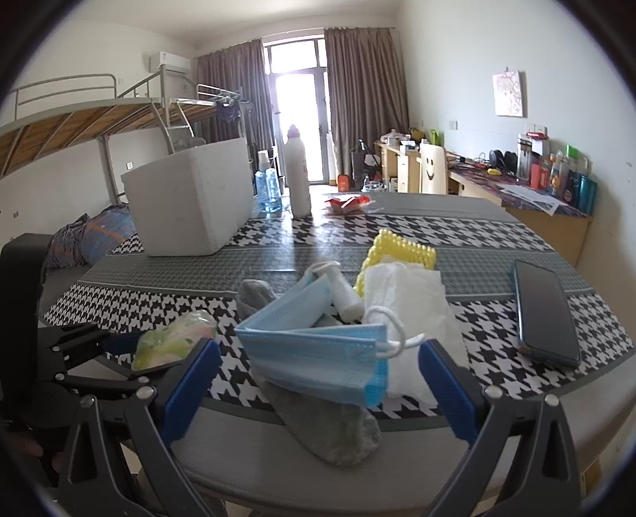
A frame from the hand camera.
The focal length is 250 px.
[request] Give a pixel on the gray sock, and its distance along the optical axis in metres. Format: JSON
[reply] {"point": [325, 425], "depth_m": 0.120}
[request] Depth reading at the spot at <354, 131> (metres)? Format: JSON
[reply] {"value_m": 3.151}
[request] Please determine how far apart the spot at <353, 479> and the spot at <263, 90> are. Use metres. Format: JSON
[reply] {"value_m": 4.039}
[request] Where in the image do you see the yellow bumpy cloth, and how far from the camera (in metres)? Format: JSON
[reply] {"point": [402, 250], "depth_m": 0.240}
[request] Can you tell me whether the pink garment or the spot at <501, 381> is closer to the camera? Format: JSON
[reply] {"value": null}
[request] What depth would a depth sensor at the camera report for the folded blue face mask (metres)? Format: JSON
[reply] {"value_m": 0.112}
